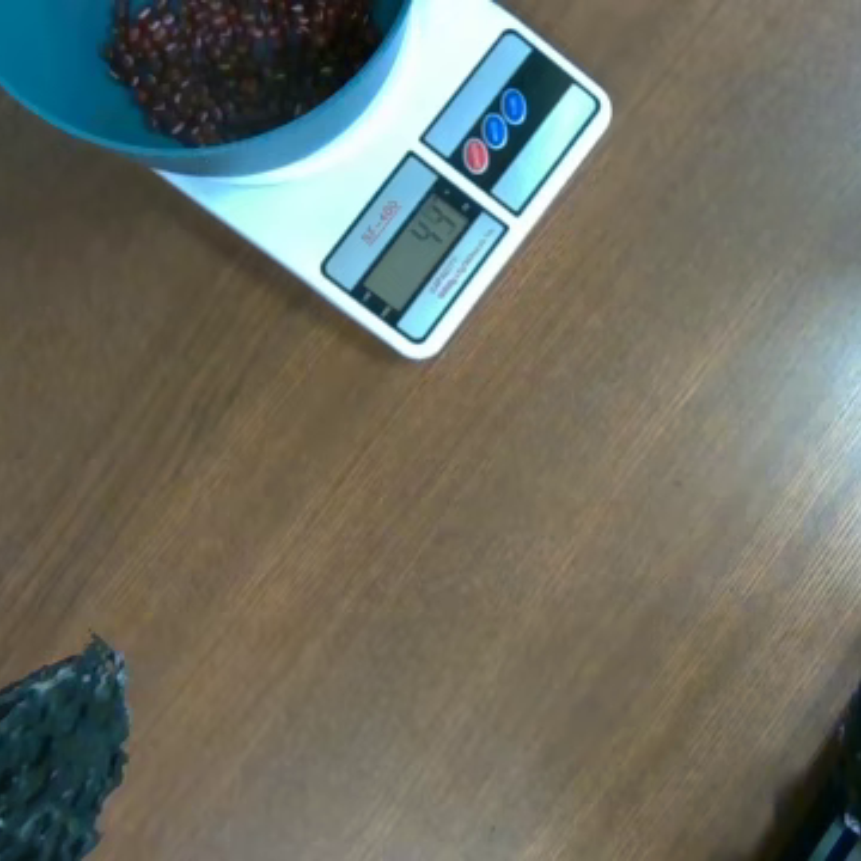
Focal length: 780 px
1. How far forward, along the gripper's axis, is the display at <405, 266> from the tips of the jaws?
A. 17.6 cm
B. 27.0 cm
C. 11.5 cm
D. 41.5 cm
B.
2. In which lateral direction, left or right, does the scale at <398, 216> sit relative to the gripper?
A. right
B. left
B.
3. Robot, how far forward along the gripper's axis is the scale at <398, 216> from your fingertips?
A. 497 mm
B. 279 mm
B.
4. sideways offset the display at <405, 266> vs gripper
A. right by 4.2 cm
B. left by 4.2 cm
B.
